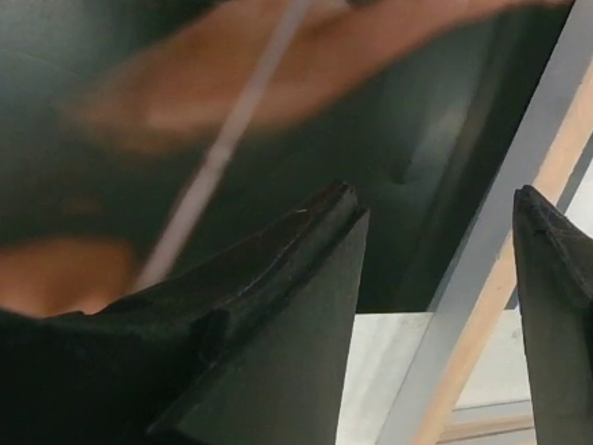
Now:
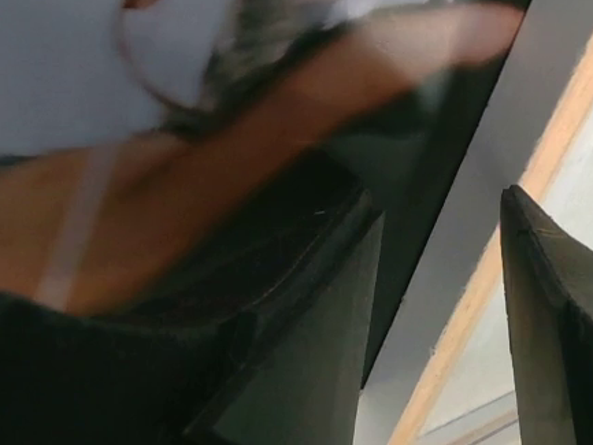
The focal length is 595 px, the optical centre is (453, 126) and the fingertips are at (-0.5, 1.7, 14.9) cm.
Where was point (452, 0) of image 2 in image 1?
out of view
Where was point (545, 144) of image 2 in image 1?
[587, 87]
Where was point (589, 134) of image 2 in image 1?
out of view
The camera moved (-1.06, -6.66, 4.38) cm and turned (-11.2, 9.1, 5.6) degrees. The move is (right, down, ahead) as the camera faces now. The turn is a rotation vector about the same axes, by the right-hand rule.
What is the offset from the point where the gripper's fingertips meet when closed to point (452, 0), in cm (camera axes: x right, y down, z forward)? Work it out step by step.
Match in image 1: out of view, so can't triangulate
Estimated depth: about 13.1 cm
Right of the camera = (x - centre x) * depth / focal length = (452 - 453) * 13.1 / 595 = 0.0 cm
Down from the camera = (y - centre y) * depth / focal length = (0 - 126) * 13.1 / 595 = -2.8 cm
Offset = (right, down, depth) - fingertips = (0.0, -2.8, 13.1) - (-0.5, 1.7, 14.9) = (0.5, -4.5, -1.8) cm
Is that point where the fingertips would close? no
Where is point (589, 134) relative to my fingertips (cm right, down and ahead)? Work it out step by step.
Match in image 1: out of view, so can't triangulate
Estimated depth: about 20.1 cm
Right of the camera = (x - centre x) * depth / focal length = (589 - 453) * 20.1 / 595 = 4.6 cm
Down from the camera = (y - centre y) * depth / focal length = (134 - 126) * 20.1 / 595 = 0.3 cm
Offset = (right, down, depth) - fingertips = (4.6, 0.3, 20.1) - (-0.5, 1.7, 14.9) = (5.1, -1.4, 5.2) cm
Is that point where the fingertips would close? no
